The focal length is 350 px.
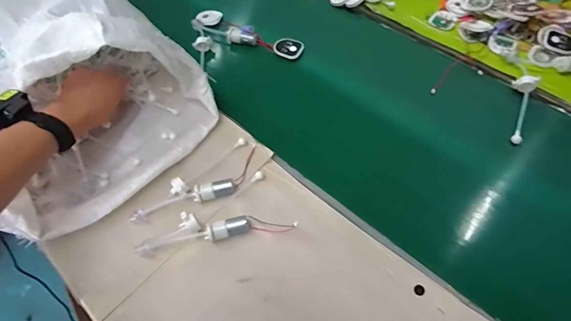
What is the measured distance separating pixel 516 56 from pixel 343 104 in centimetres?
35.0

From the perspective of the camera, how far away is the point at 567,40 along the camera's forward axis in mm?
683

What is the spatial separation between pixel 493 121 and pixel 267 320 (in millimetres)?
503

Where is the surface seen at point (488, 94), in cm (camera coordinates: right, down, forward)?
(37.3, -12.1, 64.8)

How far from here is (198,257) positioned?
0.511m

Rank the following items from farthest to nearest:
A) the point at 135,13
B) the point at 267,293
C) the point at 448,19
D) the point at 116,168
the point at 448,19 → the point at 116,168 → the point at 135,13 → the point at 267,293

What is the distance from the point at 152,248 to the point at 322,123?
1.222 ft

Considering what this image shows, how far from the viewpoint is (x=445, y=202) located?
0.635 m

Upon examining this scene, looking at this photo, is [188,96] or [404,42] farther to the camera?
[404,42]

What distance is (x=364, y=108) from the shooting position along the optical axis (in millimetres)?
664

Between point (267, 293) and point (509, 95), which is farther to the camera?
point (509, 95)

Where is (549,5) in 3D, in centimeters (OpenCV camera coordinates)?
(59.4, -34.9, 79.3)

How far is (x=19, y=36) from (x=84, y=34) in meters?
0.114

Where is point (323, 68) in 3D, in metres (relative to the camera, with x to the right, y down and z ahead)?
(0.076, -0.184, 0.706)

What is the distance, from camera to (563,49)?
686mm

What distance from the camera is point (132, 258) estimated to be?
1.694 ft

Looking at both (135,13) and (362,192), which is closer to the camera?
(135,13)

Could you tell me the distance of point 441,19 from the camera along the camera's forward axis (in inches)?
29.54

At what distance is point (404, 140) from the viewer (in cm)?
64.7

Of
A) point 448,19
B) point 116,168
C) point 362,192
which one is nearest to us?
point 116,168

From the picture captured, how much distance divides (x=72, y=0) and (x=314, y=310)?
564 millimetres

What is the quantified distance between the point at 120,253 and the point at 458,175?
571mm

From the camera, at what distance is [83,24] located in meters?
0.468
